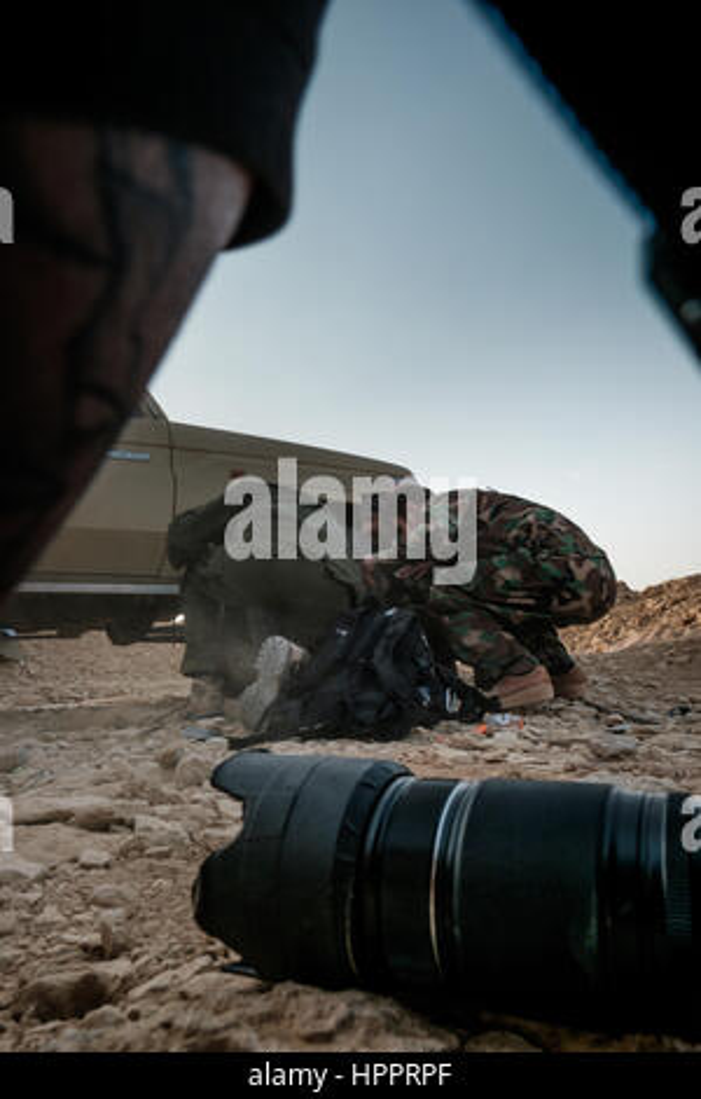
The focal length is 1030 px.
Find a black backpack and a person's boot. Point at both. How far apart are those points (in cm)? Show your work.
Black backpack: pixel (370, 683), depth ≈ 265.7 cm
Person's boot: pixel (267, 679), depth ≈ 272.5 cm
Difference across the image ≈ 27.1 cm
Depth difference = 272.5 − 265.7 = 6.8 cm
Straight-line distance = √(difference across the image² + depth difference²) = √(27.1² + 6.8²) = 27.9 cm
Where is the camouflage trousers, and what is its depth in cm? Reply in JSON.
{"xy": [524, 609], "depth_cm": 322.5}
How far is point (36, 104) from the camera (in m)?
0.90
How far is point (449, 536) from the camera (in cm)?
326.4
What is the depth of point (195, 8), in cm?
93.2
